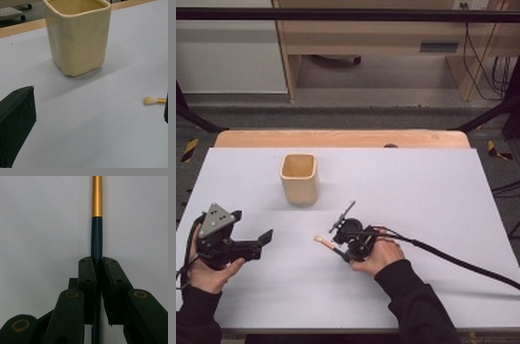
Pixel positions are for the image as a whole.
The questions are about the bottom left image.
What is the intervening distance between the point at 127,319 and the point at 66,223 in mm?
74

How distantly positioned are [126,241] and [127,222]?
1.4cm

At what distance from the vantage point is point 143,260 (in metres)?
0.108

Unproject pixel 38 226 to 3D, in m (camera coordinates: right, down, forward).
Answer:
(-0.033, -0.024, 0.111)

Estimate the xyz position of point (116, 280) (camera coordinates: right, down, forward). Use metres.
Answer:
(0.015, 0.009, 0.071)

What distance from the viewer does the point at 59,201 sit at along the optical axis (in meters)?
0.111

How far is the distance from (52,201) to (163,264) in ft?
0.296

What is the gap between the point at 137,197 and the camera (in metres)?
0.109

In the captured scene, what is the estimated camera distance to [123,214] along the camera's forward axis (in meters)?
0.109

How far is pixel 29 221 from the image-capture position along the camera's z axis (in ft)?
0.365

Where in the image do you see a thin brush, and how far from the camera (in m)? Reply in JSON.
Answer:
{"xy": [96, 218], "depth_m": 0.104}

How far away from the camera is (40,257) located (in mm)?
110

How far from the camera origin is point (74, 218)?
0.362 ft

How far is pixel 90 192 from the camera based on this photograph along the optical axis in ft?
0.362

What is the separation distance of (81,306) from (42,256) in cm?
6.1
